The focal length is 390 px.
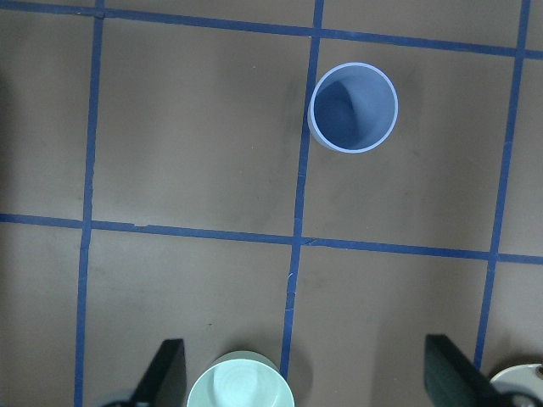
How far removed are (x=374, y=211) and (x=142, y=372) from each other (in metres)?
0.34

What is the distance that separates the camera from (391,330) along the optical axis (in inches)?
18.79

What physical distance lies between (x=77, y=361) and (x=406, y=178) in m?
0.45

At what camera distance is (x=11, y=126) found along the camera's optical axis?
1.459 ft

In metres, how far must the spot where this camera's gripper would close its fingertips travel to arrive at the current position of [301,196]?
0.31

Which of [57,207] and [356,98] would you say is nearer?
[356,98]

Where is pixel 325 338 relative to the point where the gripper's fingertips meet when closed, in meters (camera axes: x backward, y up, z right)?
(-0.317, -0.106, 0.051)

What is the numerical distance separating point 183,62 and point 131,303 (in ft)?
0.94

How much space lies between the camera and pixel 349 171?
0.46 metres

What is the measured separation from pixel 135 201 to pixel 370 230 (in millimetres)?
276

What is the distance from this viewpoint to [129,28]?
1.430 feet

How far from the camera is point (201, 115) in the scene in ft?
1.47

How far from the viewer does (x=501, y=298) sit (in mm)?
476

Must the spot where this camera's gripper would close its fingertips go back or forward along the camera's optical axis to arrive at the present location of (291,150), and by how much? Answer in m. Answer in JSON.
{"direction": "forward", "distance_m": 0.293}

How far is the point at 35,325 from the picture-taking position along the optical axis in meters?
0.47

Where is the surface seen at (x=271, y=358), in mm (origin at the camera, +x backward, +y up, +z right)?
(-478, -188, -2)

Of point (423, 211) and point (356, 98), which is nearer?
point (356, 98)

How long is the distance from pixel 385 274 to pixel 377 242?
0.04 m

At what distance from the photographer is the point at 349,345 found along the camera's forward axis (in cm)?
47.8

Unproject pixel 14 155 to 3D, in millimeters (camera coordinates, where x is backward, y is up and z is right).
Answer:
(-448, 55, -295)

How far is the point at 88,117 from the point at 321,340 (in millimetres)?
376

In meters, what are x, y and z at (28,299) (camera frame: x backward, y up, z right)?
(-0.465, -0.114, -0.290)

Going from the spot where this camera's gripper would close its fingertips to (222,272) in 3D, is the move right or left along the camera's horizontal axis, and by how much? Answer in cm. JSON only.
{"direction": "left", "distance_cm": 7.1}

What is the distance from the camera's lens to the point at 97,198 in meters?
0.46
